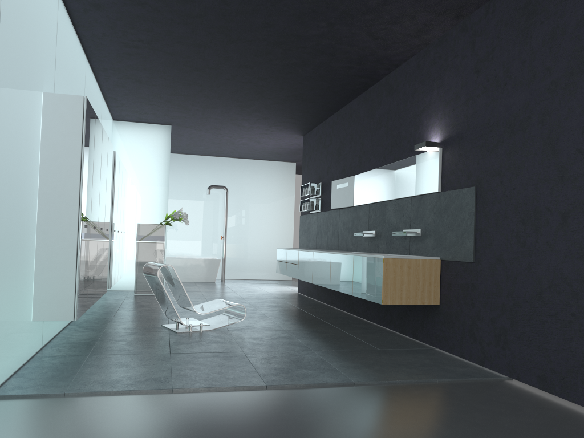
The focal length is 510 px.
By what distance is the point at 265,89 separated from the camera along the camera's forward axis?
28.3ft

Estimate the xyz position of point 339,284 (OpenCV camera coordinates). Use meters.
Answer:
(0.68, 0.77, 7.17)

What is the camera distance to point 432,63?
251 inches

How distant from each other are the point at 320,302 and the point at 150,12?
252 inches

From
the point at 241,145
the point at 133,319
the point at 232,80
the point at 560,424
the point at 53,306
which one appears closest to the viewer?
the point at 560,424

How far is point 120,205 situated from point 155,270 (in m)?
3.49

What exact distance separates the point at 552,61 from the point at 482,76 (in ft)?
3.30

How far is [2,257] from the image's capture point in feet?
12.7

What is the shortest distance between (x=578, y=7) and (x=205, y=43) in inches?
172

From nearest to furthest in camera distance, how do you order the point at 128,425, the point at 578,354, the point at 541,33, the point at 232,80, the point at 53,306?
the point at 128,425, the point at 578,354, the point at 541,33, the point at 53,306, the point at 232,80

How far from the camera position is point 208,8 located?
5676 millimetres

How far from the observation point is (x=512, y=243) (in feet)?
15.7

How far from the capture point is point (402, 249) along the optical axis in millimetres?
6914

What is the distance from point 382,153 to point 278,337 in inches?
129

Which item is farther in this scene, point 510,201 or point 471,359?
point 471,359

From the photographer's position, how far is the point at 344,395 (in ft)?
13.4

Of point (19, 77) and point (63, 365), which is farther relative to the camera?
point (63, 365)

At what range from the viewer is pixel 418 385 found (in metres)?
4.45

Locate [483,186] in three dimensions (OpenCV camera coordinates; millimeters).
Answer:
(1987, -454, 5234)

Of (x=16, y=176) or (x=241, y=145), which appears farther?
(x=241, y=145)

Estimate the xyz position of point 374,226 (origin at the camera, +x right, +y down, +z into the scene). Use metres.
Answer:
(1.29, -0.05, 7.84)

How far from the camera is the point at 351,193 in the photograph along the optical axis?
348 inches

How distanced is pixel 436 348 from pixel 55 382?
412cm
